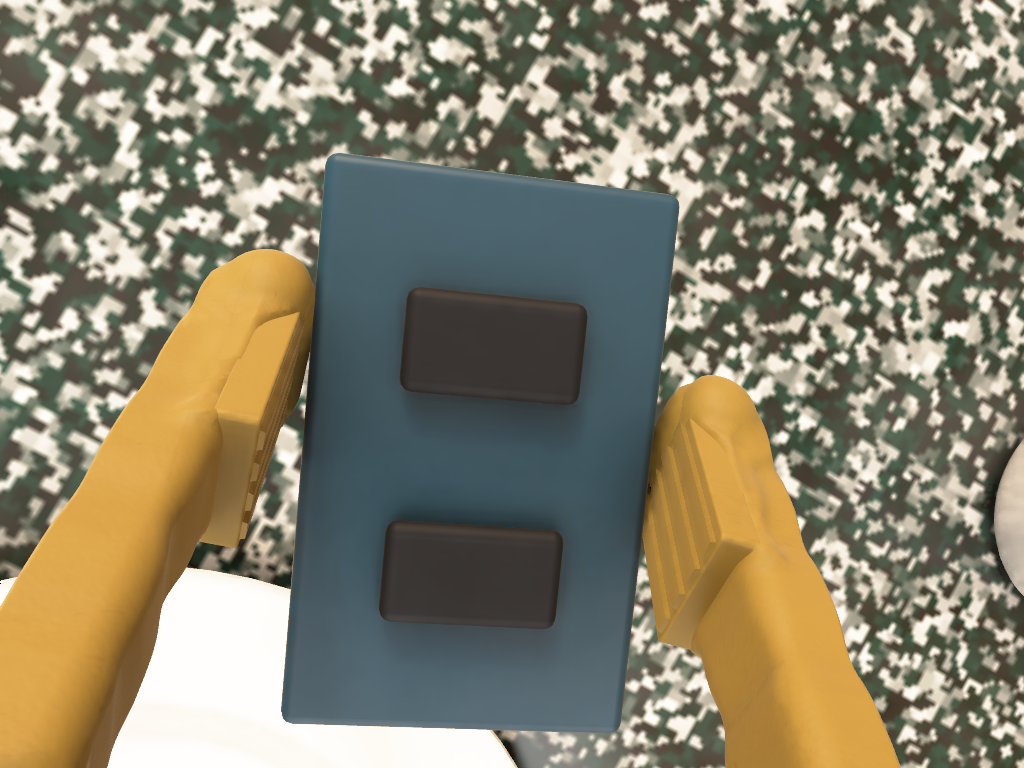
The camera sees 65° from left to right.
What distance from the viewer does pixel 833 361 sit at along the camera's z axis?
0.887ft

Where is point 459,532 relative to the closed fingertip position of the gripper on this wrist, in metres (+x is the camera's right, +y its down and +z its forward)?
(-0.003, 0.021, -0.013)

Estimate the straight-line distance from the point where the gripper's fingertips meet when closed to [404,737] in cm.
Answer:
14.6

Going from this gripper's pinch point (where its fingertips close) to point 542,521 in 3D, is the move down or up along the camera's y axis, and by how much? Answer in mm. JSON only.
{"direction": "down", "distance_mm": 20}

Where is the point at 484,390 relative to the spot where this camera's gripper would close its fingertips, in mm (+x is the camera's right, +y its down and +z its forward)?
(0, -1, -14)

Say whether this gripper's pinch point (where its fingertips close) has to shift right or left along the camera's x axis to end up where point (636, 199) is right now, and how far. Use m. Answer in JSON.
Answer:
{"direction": "right", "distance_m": 0.024}

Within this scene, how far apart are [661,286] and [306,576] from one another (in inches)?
2.84

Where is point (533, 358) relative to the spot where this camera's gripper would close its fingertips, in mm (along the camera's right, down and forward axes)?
(8, -6, -14)

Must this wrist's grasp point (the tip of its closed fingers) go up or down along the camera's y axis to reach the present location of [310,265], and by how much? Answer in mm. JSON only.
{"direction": "up", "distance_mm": 38}

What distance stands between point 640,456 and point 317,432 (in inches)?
2.02

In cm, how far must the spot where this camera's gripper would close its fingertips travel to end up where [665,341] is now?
13.7

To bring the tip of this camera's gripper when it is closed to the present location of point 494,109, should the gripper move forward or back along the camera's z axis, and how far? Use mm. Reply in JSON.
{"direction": "forward", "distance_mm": 112}

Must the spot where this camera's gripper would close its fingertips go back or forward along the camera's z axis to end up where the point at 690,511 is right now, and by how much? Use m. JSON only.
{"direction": "back", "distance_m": 0.019}

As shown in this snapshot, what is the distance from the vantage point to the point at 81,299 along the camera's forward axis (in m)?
0.231

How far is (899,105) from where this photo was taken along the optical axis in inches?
10.64

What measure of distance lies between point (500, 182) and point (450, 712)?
0.085 m

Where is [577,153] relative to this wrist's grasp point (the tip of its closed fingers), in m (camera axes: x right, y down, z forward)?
(0.025, -0.075, 0.117)

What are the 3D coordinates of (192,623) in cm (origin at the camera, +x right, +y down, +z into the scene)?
(-9.0, 6.7, 22.4)

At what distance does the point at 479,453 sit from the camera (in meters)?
0.126

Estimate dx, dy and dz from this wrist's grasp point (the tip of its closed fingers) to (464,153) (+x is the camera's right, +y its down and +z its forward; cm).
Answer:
(-1.0, -7.3, 11.1)
